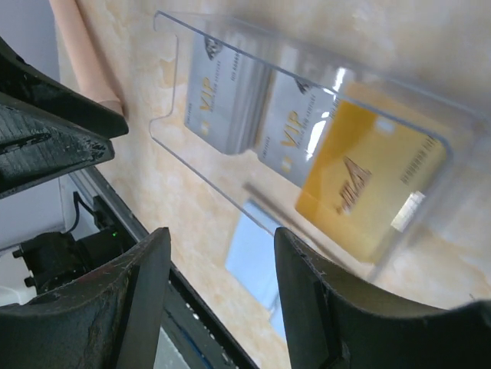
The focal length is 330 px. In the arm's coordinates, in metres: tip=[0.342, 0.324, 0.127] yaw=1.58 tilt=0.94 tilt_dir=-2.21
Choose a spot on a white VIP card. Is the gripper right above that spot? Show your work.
White VIP card: at (301, 104)
Spot straight below the gripper: (316, 191)
Offset right in the image ≈ -0.033 m
Offset up in the image ≈ 0.046 m
Image right, in the arm's axes = (cos(yaw), sin(yaw)) = (cos(1.58), sin(1.58)) = (-0.009, 1.000)
Image up, in the arm's axes = (-sin(yaw), cos(yaw)) = (-1.000, -0.009)
Move = offset right × image right + offset up × image up = -0.033 × (-0.009, 1.000) + 0.046 × (-1.000, -0.009) = (-0.046, -0.033) m
Target = tip + move = (0.342, 0.324) + (-0.046, -0.033) = (0.296, 0.291) m
Distance to move = √((-0.046)² + (-0.033)²) = 0.057 m
Lined up (within 0.02 m)? 0.057 ≥ 0.02, so no
